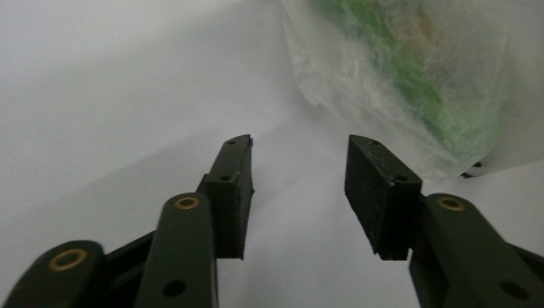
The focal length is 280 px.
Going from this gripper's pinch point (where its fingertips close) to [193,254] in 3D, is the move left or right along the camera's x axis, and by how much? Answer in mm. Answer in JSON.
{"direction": "left", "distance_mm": 26}

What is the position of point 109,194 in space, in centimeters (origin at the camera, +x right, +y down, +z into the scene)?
(-7.0, 1.7, 11.9)

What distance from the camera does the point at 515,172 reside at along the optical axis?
0.197 meters

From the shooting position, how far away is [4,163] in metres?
0.111

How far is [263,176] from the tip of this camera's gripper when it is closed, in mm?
36

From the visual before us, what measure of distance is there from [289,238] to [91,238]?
8.5 centimetres

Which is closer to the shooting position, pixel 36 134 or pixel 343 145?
pixel 36 134

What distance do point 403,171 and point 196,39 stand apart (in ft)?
0.449

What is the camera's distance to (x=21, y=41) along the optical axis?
0.129 metres

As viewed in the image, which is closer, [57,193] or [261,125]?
[57,193]

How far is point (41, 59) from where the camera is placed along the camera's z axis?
0.129 m

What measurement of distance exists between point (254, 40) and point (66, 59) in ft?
0.332

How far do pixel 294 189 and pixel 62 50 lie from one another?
13.3 centimetres

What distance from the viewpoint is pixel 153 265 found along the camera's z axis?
52 mm

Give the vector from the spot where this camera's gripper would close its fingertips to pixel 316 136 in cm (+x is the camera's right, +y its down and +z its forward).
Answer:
(1.5, -1.2, 4.9)

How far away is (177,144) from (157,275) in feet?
0.307

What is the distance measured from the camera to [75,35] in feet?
0.454

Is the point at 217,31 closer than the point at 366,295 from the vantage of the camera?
No

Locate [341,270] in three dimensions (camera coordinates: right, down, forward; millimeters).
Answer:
(34, 57, 137)

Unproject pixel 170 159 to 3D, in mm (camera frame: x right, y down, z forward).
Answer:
(-49, 3, 133)

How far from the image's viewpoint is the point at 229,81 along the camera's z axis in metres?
0.159

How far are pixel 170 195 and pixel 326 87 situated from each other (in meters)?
0.098

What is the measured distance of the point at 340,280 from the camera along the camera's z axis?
13.5 centimetres

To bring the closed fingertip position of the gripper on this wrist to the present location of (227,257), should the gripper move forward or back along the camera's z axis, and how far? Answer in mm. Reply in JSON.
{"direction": "back", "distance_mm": 34}

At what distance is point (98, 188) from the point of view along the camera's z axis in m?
0.119
